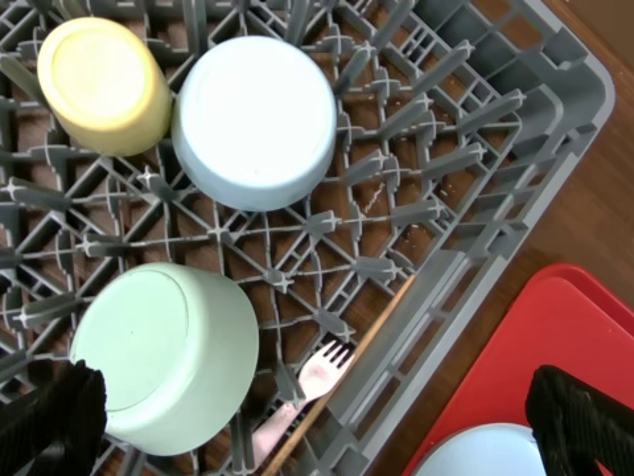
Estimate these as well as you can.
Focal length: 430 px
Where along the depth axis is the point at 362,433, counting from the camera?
0.29 m
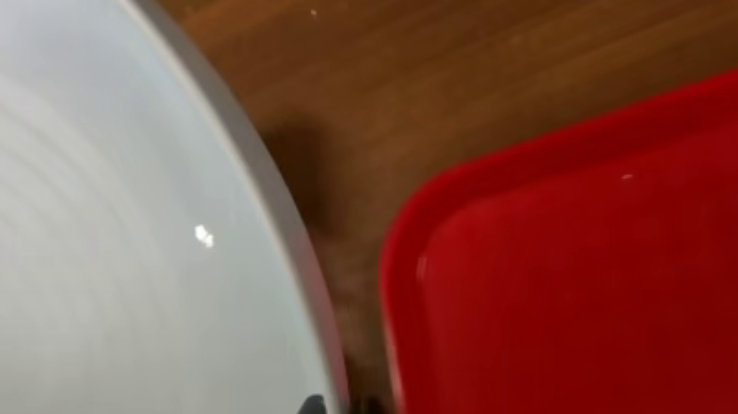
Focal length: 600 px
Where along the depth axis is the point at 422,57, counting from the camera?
0.33 m
